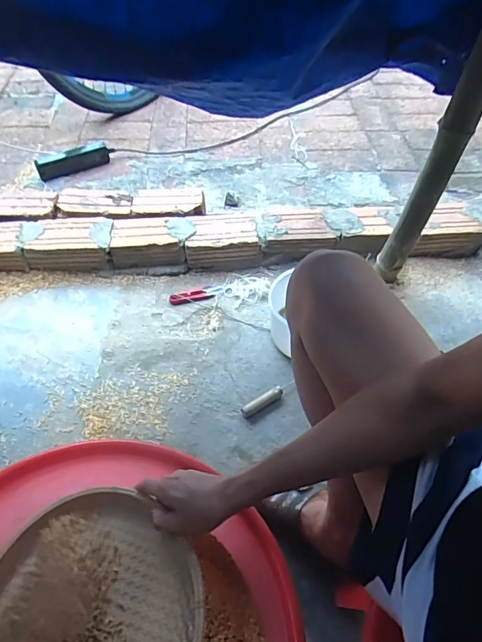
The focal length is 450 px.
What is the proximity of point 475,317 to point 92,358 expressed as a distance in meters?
0.799

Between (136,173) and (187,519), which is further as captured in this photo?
(136,173)

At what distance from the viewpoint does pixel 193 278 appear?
1.015 metres

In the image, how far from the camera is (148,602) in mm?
449

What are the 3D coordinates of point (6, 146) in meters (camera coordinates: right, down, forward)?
(-0.684, -0.510, 1.305)

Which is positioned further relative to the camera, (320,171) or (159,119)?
(159,119)

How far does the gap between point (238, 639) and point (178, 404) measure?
370 mm

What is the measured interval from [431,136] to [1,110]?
141.1 centimetres

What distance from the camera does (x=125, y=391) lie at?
0.822 m

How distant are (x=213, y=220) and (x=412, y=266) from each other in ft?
1.544

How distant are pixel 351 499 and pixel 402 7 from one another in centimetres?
72.7

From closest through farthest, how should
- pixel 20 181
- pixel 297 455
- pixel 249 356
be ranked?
pixel 297 455, pixel 249 356, pixel 20 181

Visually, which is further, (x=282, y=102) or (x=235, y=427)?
(x=235, y=427)

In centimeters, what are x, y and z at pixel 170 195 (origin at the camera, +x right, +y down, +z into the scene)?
(-17.1, -30.6, 108.5)

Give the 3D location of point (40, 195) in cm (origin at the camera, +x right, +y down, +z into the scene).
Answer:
(-48.5, -30.3, 108.2)

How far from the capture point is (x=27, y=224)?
1009mm

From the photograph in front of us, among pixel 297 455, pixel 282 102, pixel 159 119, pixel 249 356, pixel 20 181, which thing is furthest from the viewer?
pixel 159 119

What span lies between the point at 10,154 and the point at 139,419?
0.960 meters

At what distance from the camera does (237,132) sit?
1.377 m

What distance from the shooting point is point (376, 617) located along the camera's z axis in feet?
1.730

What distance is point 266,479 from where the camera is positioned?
1.404ft

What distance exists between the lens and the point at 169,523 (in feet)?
1.504

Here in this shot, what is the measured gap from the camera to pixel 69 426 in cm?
77.6
